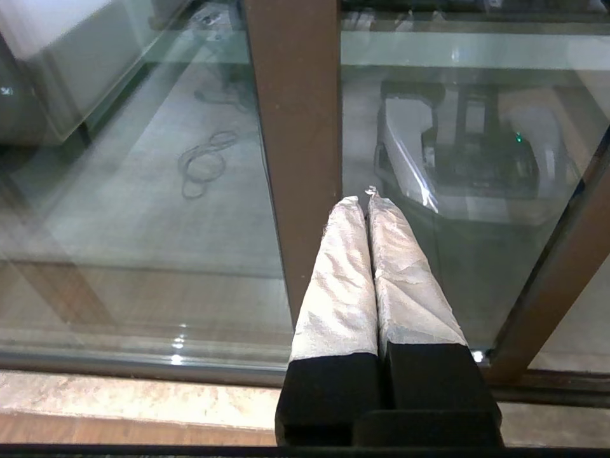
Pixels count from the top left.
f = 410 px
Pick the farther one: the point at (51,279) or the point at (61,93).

point at (51,279)

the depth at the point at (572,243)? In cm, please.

62.8

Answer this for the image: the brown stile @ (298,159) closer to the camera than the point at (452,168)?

yes

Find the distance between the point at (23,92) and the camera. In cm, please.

51.1

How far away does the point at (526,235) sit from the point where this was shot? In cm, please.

65.0

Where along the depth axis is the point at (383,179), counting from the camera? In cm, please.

59.0

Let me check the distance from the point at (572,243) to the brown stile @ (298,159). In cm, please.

47.1

